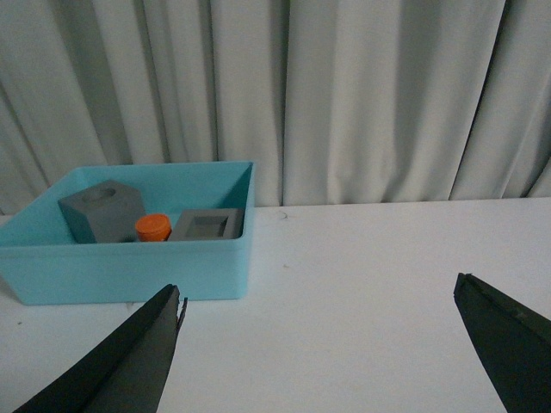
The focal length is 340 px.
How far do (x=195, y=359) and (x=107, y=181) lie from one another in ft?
1.174

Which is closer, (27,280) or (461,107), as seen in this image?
(27,280)

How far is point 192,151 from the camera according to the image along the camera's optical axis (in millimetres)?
583

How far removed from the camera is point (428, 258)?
51.2cm

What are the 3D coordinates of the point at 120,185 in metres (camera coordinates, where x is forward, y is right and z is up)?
(0.563, -0.256, 0.042)

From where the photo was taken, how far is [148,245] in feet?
1.273

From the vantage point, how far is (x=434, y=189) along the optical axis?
637mm

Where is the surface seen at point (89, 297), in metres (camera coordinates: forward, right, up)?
(0.440, -0.240, -0.112)

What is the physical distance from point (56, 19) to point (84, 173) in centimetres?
23.5

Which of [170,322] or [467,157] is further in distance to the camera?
[467,157]

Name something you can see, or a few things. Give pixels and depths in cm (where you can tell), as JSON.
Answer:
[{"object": "cylinder", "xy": [151, 227], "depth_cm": 45.2}, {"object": "round-hole cube", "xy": [102, 209], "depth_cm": 49.8}, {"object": "box", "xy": [128, 266]}, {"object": "rectangular-hole cube", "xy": [206, 224], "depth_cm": 46.8}]

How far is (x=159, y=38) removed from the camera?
0.477 metres

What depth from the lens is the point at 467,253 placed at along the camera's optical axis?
0.519 metres

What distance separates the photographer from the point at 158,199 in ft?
2.027

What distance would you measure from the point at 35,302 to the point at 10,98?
32.0 cm

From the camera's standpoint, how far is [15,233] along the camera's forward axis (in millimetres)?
444

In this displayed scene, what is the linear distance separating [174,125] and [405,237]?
0.418m

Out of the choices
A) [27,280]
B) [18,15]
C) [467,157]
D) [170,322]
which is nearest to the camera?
[170,322]
